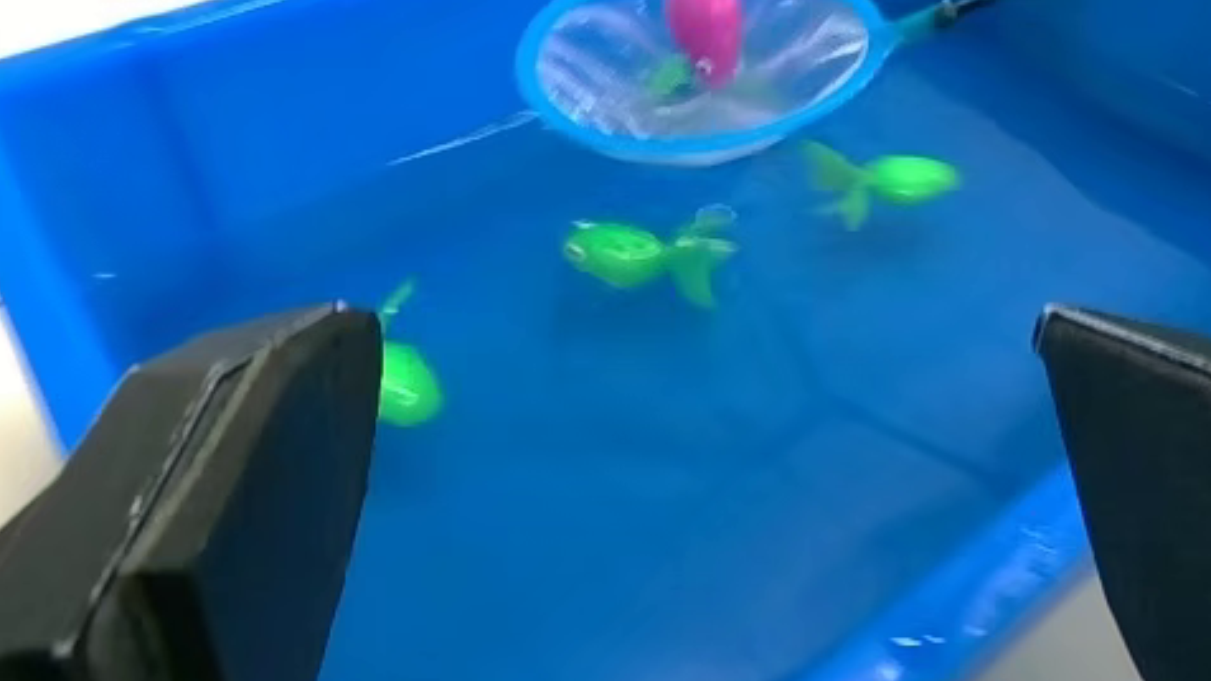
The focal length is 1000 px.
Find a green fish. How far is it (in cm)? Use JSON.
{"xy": [628, 257], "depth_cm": 23.0}
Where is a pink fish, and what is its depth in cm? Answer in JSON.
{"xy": [701, 8], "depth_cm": 22.2}
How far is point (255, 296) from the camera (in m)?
0.236
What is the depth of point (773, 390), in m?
0.213
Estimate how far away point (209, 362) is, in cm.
7.3
